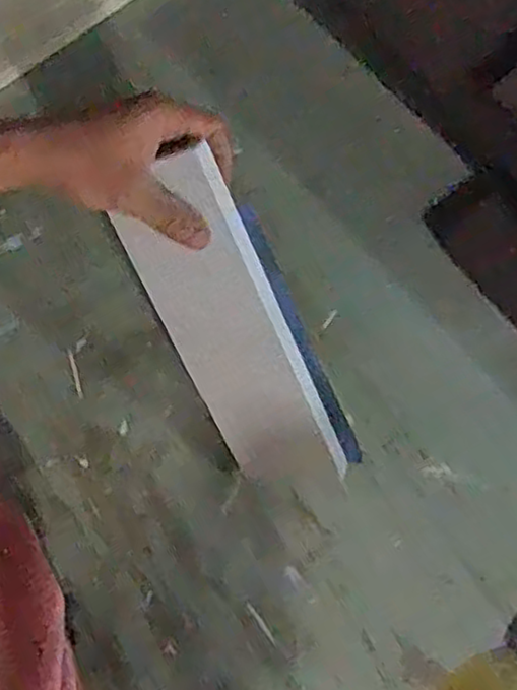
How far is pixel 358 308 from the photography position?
0.63 metres

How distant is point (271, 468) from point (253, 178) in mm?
256

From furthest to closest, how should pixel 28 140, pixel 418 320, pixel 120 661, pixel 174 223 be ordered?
pixel 418 320 > pixel 120 661 > pixel 174 223 > pixel 28 140

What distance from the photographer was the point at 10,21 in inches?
22.35

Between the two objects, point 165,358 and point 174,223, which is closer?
point 174,223

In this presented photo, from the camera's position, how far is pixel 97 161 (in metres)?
0.40

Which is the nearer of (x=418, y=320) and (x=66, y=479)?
(x=66, y=479)

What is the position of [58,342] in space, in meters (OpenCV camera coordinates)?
(-0.170, -0.002, 0.579)

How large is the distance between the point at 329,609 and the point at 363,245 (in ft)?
0.98

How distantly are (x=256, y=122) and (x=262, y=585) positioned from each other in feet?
1.31

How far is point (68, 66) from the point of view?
0.62 meters

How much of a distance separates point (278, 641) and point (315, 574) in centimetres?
5.7

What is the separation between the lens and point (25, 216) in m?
0.58

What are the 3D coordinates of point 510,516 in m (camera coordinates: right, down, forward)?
(0.198, 0.134, 0.633)

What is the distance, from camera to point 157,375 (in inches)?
23.03

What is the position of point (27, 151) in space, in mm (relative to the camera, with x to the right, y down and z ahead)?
(-135, -113, 384)

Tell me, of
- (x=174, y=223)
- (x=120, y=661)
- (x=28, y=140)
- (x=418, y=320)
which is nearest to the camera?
(x=28, y=140)

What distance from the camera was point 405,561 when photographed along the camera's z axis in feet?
2.00

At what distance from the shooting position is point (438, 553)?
614 mm

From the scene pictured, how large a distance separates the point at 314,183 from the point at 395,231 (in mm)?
83

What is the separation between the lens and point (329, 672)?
584mm

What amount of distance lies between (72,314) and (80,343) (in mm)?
26

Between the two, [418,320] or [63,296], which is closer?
[63,296]
